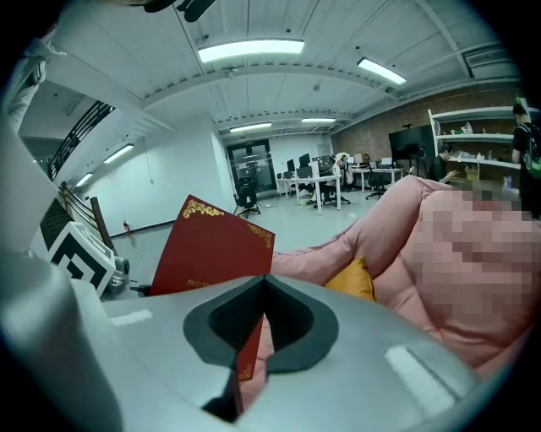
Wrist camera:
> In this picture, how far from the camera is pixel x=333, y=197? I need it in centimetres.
roughly 304.0 centimetres
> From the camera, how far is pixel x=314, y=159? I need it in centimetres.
roughly 230.4 centimetres
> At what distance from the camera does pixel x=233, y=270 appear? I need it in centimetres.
roughly 17.0 centimetres
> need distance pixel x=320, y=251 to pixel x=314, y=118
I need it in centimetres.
roughly 440.5 centimetres
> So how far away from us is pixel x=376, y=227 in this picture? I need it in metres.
roughly 0.316 metres
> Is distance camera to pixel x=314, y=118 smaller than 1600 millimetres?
no
